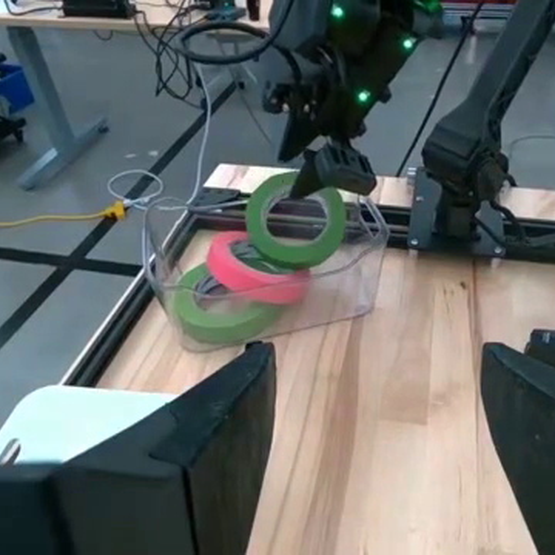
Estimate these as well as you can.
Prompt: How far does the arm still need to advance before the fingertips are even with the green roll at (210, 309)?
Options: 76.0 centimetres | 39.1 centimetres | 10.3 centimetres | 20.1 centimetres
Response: 39.1 centimetres

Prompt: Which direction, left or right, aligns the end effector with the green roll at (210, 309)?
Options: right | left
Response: left

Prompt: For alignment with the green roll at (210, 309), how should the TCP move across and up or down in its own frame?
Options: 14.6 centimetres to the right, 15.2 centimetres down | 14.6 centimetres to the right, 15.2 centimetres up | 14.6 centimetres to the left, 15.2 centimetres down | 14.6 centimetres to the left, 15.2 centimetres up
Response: 14.6 centimetres to the left, 15.2 centimetres down

